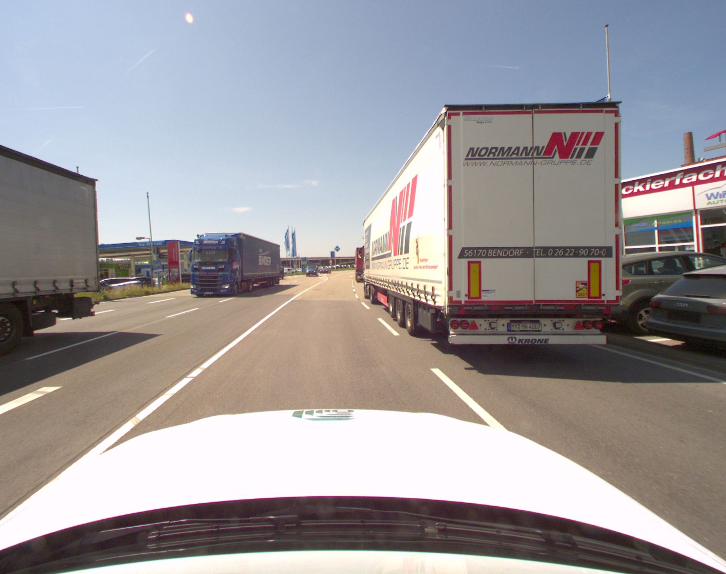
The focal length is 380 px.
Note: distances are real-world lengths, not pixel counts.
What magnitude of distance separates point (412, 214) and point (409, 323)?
2.88m

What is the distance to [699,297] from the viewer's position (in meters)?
6.84

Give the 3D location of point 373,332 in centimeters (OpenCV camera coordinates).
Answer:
(20, 107, 930)

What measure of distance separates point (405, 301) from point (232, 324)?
4986mm

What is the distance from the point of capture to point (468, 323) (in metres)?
5.64

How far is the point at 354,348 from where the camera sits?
24.6ft

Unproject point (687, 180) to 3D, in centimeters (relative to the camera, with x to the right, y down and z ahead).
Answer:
(1296, -432, 1689)

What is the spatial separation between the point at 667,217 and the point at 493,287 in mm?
16868

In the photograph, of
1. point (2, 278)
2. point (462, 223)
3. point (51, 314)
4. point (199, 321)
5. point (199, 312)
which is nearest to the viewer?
point (462, 223)

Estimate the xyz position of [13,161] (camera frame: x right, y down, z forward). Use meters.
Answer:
(-6.93, -2.44, 6.62)

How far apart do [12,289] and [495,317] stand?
9.70 metres

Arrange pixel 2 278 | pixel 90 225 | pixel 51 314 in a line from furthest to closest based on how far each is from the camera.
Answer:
pixel 90 225 → pixel 51 314 → pixel 2 278

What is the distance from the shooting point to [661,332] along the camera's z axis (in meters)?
7.35

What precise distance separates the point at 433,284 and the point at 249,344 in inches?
160

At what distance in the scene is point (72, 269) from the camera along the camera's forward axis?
8381 mm

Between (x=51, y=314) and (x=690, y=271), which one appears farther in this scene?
(x=51, y=314)

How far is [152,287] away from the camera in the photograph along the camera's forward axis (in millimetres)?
26165

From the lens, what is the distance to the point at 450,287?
5.73m

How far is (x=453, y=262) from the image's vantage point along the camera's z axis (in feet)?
17.9

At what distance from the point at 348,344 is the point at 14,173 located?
7512 millimetres

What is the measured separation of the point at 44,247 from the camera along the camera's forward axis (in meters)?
7.54

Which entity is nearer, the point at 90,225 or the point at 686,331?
the point at 686,331

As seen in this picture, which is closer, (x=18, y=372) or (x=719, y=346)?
(x=18, y=372)
